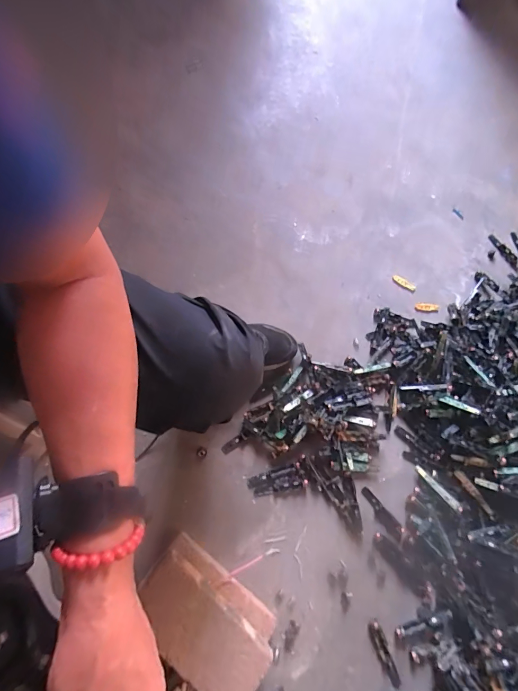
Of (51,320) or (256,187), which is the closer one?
(51,320)

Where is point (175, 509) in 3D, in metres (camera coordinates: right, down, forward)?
(-0.157, 0.308, 0.712)

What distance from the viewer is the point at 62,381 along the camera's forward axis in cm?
25.9

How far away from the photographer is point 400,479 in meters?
0.748

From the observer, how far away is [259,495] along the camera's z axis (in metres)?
0.720

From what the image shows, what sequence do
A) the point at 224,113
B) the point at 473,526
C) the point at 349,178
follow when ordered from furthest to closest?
the point at 224,113 > the point at 349,178 > the point at 473,526

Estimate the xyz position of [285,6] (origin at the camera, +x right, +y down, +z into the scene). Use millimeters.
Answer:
(83, -1066, 1078)

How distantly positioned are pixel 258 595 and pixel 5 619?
38.0 cm

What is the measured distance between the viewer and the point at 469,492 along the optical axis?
0.720 meters

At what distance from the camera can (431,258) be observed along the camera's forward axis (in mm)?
891

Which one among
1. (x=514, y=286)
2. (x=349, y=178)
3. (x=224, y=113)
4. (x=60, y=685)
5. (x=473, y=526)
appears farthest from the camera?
(x=224, y=113)

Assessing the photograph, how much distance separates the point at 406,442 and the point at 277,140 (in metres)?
0.852

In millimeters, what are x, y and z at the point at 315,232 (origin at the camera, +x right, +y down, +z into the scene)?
(144, -287, 892)

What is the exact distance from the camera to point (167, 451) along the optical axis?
0.735 metres

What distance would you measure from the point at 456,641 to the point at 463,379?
472 mm

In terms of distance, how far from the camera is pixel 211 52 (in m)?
1.053

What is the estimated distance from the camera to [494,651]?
0.619 m

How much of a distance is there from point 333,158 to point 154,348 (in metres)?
0.891

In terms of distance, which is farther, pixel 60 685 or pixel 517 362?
pixel 517 362

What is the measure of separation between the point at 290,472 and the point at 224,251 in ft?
1.706

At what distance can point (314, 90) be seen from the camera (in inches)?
41.37

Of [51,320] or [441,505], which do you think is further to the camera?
[441,505]

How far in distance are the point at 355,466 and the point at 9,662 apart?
1.930ft
